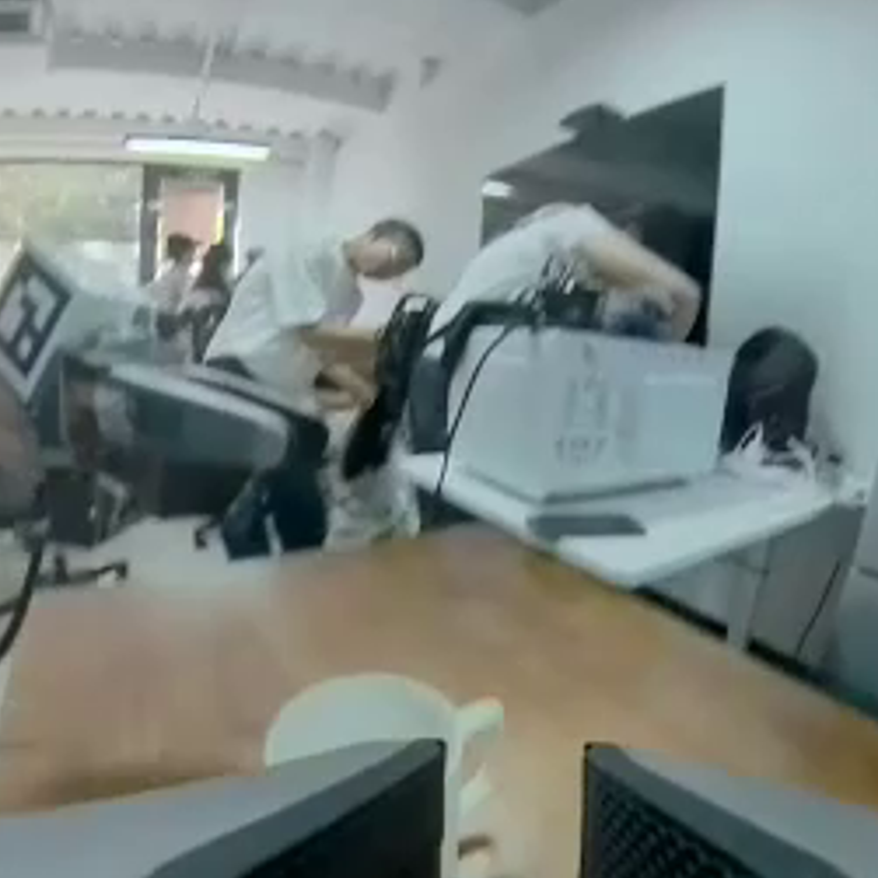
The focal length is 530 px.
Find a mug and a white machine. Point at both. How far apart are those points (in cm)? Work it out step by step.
Mug: at (344, 711), depth ≈ 25.4 cm
White machine: at (561, 414), depth ≈ 77.5 cm
Difference in the image plane ≈ 28.3 cm
Depth difference = 77.5 - 25.4 = 52.1 cm
Total distance = √(difference in the image plane² + depth difference²) = √(28.3² + 52.1²) = 59.3 cm
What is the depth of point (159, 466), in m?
0.261
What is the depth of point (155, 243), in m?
3.944
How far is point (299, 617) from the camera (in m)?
0.492
